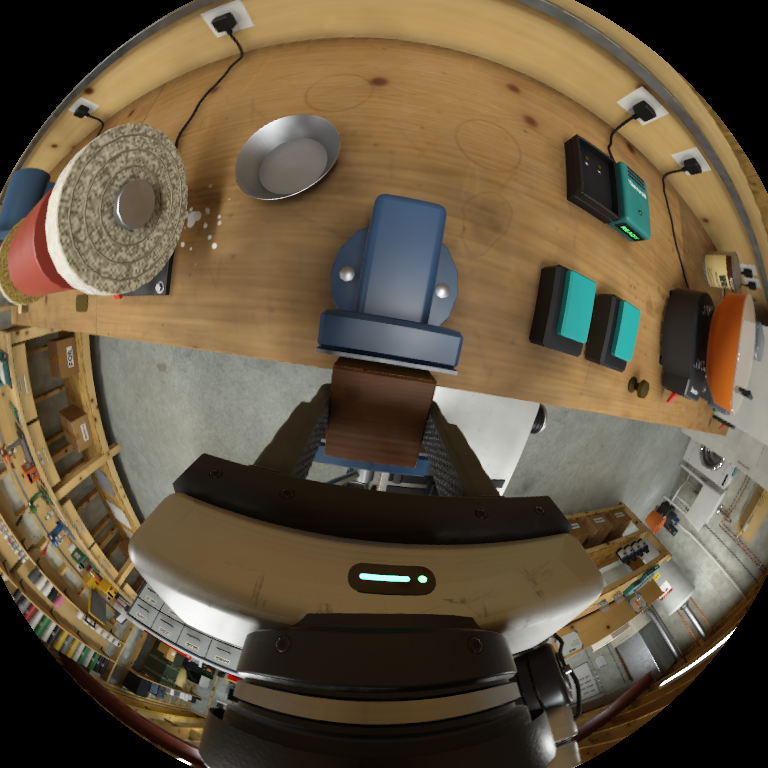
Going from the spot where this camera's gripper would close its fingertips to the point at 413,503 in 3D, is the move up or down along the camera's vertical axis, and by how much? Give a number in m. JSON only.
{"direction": "down", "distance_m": 0.019}

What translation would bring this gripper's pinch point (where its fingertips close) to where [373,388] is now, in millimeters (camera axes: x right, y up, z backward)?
(-2, 14, 37)

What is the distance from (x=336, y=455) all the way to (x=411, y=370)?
8.5cm

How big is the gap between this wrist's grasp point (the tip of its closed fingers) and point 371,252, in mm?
134

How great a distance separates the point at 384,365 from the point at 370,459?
0.233 feet

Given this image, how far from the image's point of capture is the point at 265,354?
0.318 meters

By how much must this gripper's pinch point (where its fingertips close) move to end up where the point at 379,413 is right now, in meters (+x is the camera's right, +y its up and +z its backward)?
(0.002, -0.003, 0.031)

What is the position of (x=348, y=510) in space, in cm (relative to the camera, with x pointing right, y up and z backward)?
(-1.0, -3.5, -6.5)

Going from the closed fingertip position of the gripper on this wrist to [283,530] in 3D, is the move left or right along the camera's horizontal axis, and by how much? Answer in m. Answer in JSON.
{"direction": "left", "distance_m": 0.019}

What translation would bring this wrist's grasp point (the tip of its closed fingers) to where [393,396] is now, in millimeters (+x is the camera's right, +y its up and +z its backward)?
(11, 9, 35)

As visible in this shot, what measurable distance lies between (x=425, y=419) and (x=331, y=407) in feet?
0.216

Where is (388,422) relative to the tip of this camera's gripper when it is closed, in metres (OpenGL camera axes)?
(0.008, -0.009, 0.029)

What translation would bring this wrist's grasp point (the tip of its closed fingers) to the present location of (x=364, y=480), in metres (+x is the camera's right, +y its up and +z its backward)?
(-0.018, -0.099, -0.089)

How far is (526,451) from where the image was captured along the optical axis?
1.395 m

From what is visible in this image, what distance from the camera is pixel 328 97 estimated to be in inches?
8.00

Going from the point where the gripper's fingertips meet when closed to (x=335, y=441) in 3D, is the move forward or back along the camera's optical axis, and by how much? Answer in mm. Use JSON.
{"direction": "back", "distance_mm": 25}

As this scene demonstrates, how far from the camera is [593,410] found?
35.4cm

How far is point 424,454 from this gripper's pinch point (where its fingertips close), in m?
0.060

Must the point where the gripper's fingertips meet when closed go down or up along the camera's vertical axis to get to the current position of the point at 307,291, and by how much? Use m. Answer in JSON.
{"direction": "up", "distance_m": 0.132}

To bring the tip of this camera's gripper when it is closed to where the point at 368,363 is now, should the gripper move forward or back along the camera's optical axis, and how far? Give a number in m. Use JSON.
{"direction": "back", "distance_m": 0.019}
